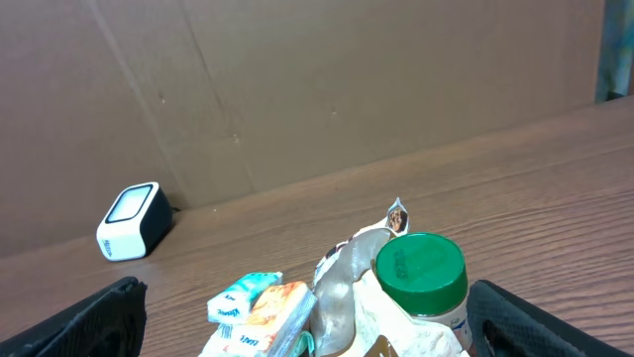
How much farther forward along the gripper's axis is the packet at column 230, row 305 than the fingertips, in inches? 6.2
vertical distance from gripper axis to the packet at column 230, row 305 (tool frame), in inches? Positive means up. -6.7
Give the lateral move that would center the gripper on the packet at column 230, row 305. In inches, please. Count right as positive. -3.2
